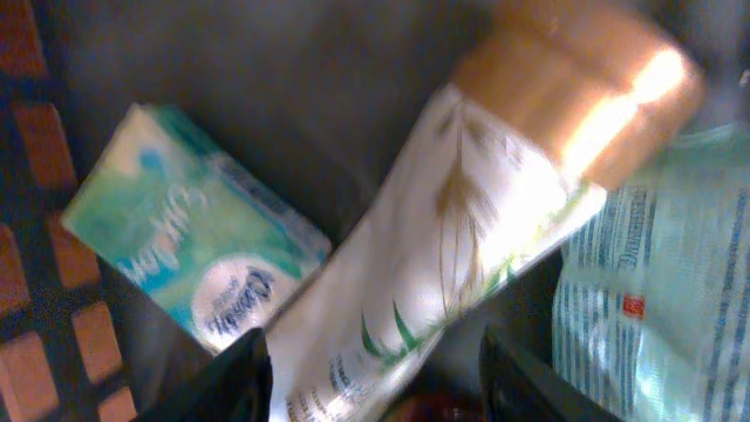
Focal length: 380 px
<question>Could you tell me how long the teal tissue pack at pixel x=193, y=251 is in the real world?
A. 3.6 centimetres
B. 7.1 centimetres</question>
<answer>B. 7.1 centimetres</answer>
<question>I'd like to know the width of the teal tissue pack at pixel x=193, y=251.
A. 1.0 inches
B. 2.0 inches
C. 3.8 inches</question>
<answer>B. 2.0 inches</answer>
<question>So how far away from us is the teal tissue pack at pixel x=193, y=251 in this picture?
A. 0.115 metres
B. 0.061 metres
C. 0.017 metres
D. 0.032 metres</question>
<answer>A. 0.115 metres</answer>
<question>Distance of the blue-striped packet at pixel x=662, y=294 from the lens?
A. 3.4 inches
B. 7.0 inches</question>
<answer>A. 3.4 inches</answer>
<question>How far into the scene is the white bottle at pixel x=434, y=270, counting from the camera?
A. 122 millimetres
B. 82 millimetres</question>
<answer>B. 82 millimetres</answer>
